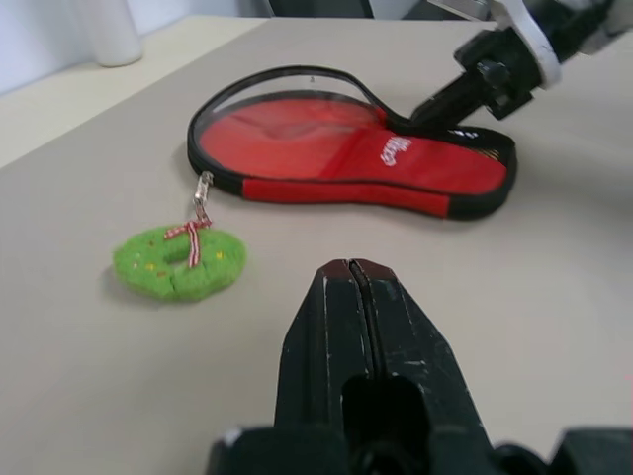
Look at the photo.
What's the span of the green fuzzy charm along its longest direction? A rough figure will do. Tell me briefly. Best guess, 8 cm.
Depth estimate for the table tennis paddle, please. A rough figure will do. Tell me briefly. Depth: 33 cm.
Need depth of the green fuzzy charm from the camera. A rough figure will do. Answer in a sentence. The green fuzzy charm sits about 23 cm away.
